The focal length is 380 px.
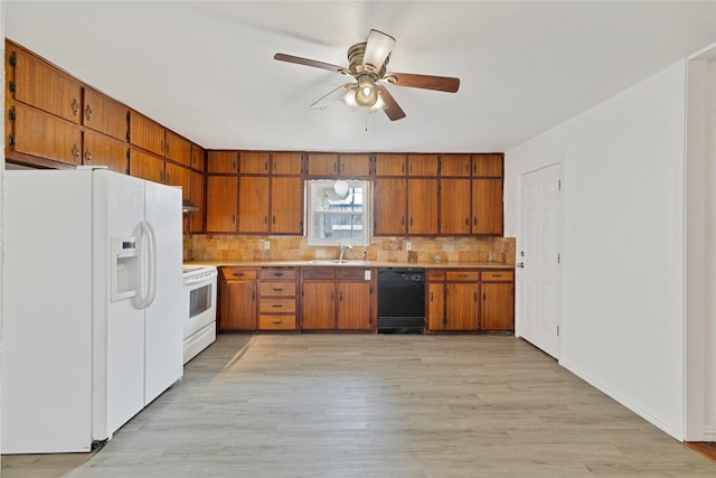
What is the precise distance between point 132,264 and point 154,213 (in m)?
0.44

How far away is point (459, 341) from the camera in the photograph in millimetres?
4457

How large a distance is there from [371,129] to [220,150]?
224 cm

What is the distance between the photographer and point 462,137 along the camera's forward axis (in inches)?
170

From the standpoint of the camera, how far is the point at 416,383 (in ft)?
10.6

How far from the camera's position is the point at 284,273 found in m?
4.70

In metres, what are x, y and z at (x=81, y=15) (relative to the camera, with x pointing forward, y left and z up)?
(2.02, 1.48, 1.19)

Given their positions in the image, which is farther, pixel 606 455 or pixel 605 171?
pixel 605 171

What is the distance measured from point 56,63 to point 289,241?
127 inches

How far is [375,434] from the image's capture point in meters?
2.46

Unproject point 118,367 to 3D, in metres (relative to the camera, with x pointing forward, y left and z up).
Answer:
(2.38, 1.51, -0.81)

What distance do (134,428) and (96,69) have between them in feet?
8.08

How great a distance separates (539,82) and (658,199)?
117 cm

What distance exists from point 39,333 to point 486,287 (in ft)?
14.1

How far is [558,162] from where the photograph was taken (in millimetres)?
3797

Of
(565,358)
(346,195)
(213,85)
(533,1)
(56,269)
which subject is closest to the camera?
(533,1)

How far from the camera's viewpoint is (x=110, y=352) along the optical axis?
7.57ft

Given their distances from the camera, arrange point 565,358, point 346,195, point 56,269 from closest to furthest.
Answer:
point 56,269 < point 565,358 < point 346,195

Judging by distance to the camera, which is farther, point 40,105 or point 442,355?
point 442,355

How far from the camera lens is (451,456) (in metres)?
2.25

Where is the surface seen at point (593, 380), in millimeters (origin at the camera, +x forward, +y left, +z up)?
(3221, -2003, -1199)

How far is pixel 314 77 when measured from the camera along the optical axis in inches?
106
